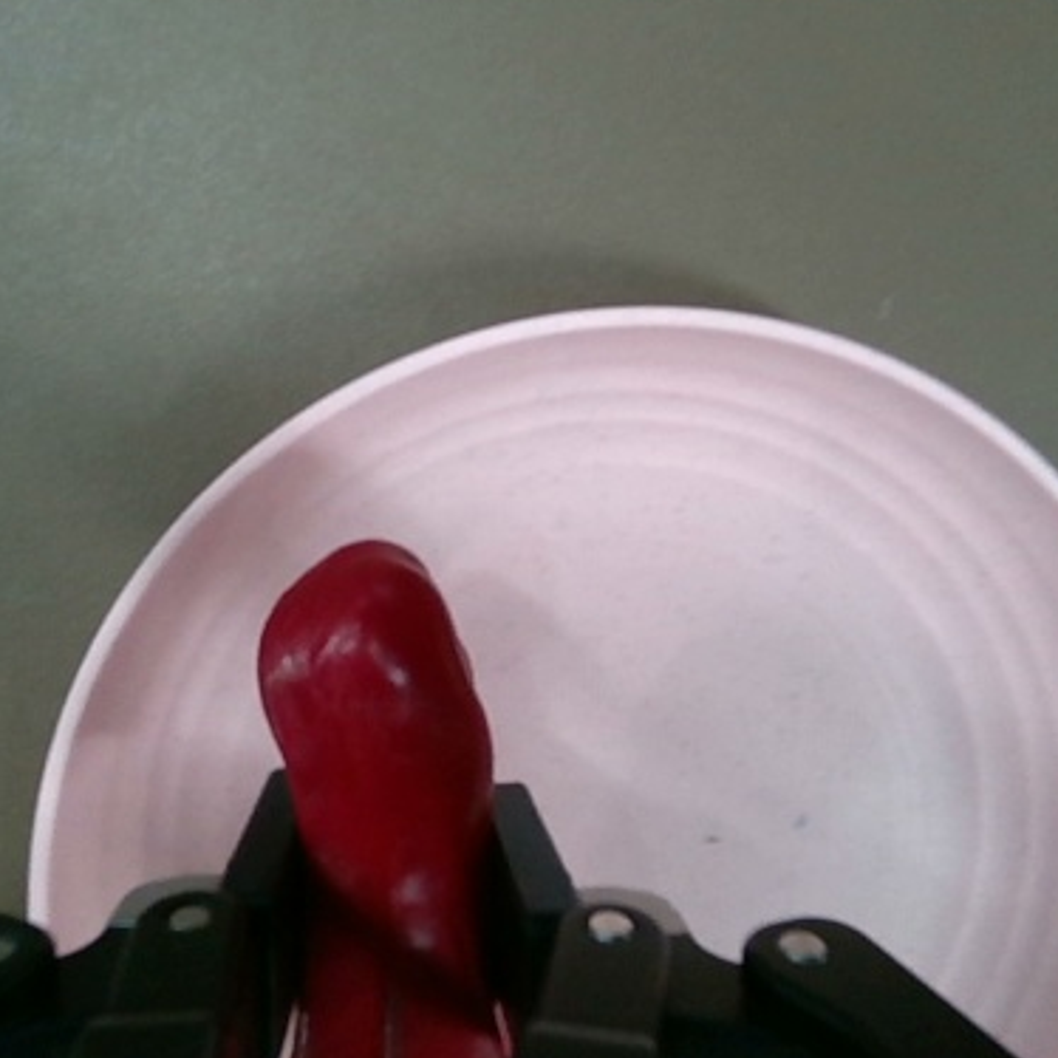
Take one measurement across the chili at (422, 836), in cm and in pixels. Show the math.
True size ≈ 2.3 cm
Edges: (304, 844), (488, 833)
Size in pixels = √((488 − 304)² + (844 − 833)²) = 184 px
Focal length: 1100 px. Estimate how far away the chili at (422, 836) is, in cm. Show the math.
Depth = focal length × true size ÷ size in pixels = 1100 × 2.3 ÷ 184 = 13.8 cm
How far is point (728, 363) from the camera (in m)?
0.185
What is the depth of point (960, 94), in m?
0.202
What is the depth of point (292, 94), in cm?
19.3
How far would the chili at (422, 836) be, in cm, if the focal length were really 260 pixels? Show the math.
Depth = focal length × true size ÷ size in pixels = 260 × 2.3 ÷ 184 = 3.2 cm
